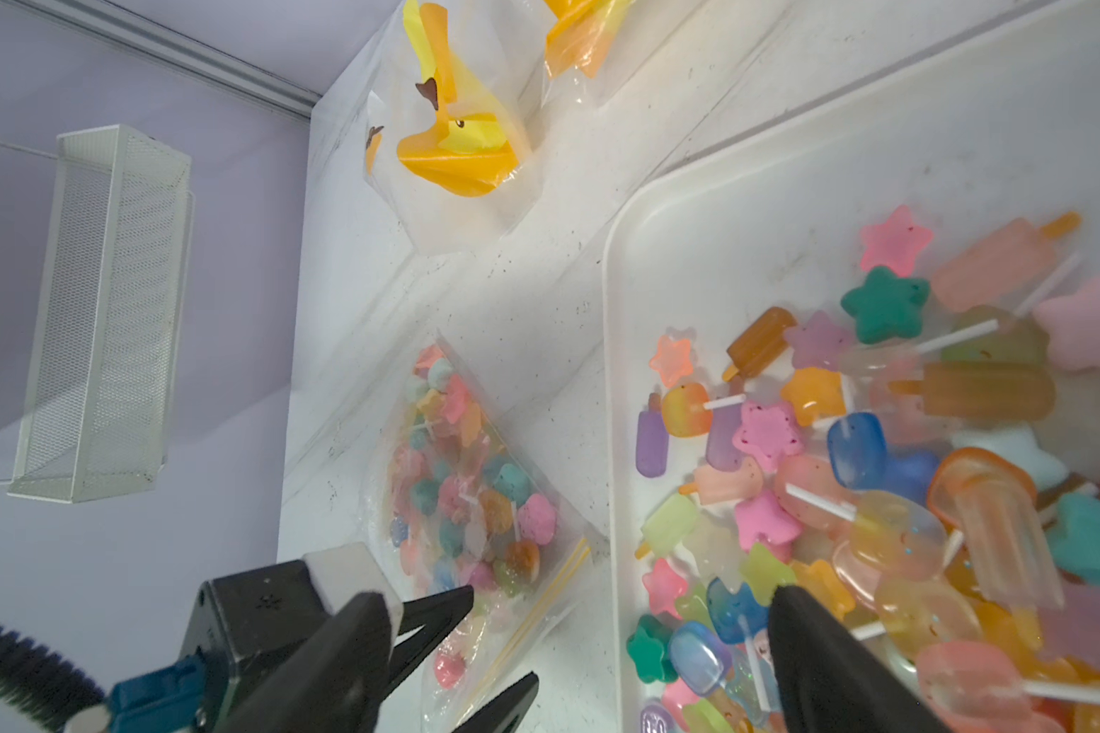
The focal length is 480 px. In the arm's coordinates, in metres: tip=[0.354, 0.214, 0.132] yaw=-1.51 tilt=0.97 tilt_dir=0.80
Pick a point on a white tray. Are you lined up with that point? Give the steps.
White tray: at (1093, 110)
Spot straight below the gripper: (777, 545)
Error right in the image ≈ 0.090 m
Error up in the image ≈ 0.116 m
Image right, in the arm's axes = (cos(yaw), sin(yaw)) = (cos(-1.51), sin(-1.51)) = (0.061, -0.998)
Image up, in the arm's axes = (-sin(yaw), cos(yaw)) = (0.998, 0.061)
Move = error right × image right + error up × image up = 0.090 × (0.061, -0.998) + 0.116 × (0.998, 0.061) = (0.121, -0.083) m
Target = tip + move = (0.354, 0.214) + (0.121, -0.083) = (0.475, 0.131) m
Distance to move = √(0.121² + (-0.083)²) = 0.147 m
Lined up (within 0.02 m)? 0.147 ≥ 0.02, so no
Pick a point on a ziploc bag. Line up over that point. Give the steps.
Ziploc bag: at (475, 523)
Spot straight below the gripper: (777, 545)
Error right in the image ≈ -0.182 m
Error up in the image ≈ -0.013 m, after correcting for the viewing angle (in raw pixels, the point is above the landing spot)
Image right, in the arm's axes = (cos(yaw), sin(yaw)) = (cos(-1.51), sin(-1.51)) = (0.061, -0.998)
Image up, in the arm's axes = (-sin(yaw), cos(yaw)) = (0.998, 0.061)
Move = error right × image right + error up × image up = -0.182 × (0.061, -0.998) + (-0.013) × (0.998, 0.061) = (-0.024, 0.181) m
Target = tip + move = (0.354, 0.214) + (-0.024, 0.181) = (0.330, 0.395) m
Distance to move = √((-0.024)² + 0.181²) = 0.183 m
Lined up to begin with (within 0.02 m)? 0.183 ≥ 0.02, so no
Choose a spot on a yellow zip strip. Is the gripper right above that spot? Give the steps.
Yellow zip strip: at (583, 546)
Spot straight below the gripper: (777, 545)
Error right in the image ≈ -0.108 m
Error up in the image ≈ -0.016 m
Image right, in the arm's axes = (cos(yaw), sin(yaw)) = (cos(-1.51), sin(-1.51)) = (0.061, -0.998)
Image up, in the arm's axes = (-sin(yaw), cos(yaw)) = (0.998, 0.061)
Move = error right × image right + error up × image up = -0.108 × (0.061, -0.998) + (-0.016) × (0.998, 0.061) = (-0.023, 0.107) m
Target = tip + move = (0.354, 0.214) + (-0.023, 0.107) = (0.331, 0.321) m
Distance to move = √((-0.023)² + 0.107²) = 0.109 m
Lined up (within 0.02 m)? 0.109 ≥ 0.02, so no
